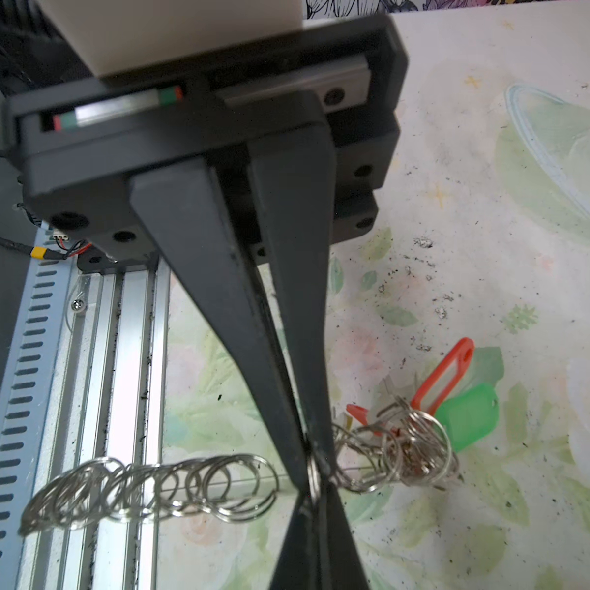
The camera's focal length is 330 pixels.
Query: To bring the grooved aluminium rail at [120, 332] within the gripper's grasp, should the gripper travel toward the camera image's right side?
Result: no
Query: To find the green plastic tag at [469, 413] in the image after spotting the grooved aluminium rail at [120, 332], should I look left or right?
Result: right
